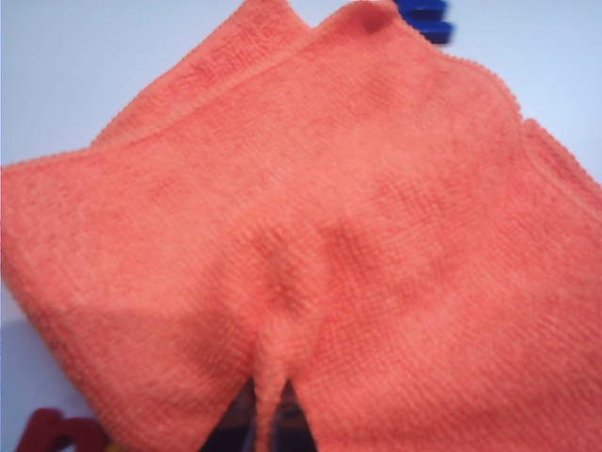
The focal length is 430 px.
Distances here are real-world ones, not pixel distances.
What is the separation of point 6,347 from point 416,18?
0.186m

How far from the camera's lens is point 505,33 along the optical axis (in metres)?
0.179

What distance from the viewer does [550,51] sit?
6.94 inches

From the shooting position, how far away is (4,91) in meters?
0.154

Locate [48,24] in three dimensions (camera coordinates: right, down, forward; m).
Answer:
(-0.102, -0.079, 0.168)

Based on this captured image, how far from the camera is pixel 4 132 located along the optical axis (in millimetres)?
147

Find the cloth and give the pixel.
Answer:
[329,227]

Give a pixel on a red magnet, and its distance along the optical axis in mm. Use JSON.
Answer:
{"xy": [55, 436], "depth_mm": 110}

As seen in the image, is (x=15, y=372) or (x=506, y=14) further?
(x=506, y=14)

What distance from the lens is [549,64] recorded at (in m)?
0.173

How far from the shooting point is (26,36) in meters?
0.165

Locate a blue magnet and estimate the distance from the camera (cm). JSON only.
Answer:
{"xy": [425, 19], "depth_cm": 17.9}

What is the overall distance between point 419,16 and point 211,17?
0.085 m

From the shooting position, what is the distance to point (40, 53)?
0.531 feet

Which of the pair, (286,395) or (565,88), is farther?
(565,88)

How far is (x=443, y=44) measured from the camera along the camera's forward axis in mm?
175

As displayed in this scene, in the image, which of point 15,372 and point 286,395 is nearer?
point 286,395

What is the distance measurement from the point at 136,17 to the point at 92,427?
0.148 meters

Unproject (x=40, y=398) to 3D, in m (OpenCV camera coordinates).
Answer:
(-0.071, 0.046, 0.114)
